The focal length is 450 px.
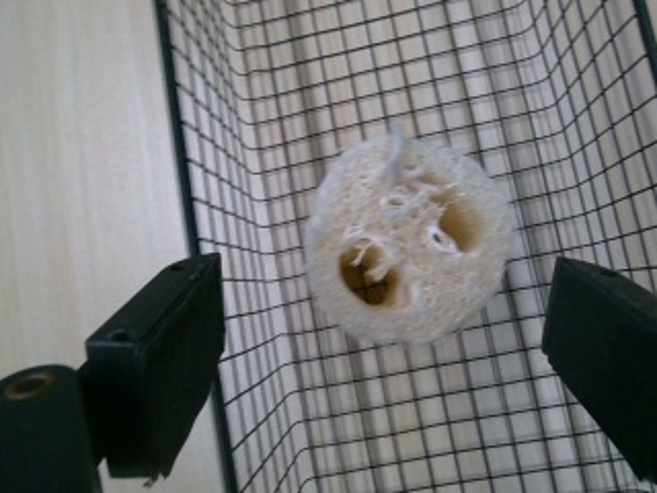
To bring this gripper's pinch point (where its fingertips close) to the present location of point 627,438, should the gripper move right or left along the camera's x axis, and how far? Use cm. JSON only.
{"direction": "right", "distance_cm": 3.8}

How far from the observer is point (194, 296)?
8.4 centimetres

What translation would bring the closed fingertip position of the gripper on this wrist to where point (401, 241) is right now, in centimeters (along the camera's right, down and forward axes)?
(0.9, -0.8, 1.6)

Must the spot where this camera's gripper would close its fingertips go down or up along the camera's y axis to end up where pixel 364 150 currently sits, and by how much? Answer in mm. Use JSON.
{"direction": "up", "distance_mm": 33}

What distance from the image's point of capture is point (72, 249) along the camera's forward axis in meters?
0.234

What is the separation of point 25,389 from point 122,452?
0.055 ft

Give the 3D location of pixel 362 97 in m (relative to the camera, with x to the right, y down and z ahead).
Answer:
(0.017, -0.073, 0.218)

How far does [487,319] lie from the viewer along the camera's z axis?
7.90 inches

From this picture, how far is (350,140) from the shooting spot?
217mm

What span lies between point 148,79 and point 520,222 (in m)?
0.201

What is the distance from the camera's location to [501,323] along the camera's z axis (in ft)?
0.656

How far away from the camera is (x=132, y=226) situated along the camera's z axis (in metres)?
0.230

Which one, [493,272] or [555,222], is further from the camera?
[555,222]

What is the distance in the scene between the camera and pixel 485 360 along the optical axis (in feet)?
0.654

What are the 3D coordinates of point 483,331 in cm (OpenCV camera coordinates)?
(7.1, 3.9, 20.1)

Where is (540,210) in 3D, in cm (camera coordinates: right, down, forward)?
(9.7, -1.6, 20.1)

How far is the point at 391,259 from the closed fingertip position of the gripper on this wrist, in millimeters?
19

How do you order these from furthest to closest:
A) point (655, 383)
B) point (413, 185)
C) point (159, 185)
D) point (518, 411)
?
point (159, 185) > point (518, 411) > point (413, 185) > point (655, 383)

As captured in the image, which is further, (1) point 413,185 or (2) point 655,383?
(1) point 413,185

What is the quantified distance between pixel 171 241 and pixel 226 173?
44 millimetres

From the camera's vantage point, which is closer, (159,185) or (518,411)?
(518,411)

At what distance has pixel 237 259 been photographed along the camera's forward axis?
22.1 cm

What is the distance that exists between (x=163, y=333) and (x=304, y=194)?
0.506 feet

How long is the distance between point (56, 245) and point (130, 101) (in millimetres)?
85

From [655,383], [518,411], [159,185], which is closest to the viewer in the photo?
[655,383]

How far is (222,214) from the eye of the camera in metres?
0.220

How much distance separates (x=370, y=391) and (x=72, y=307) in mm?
156
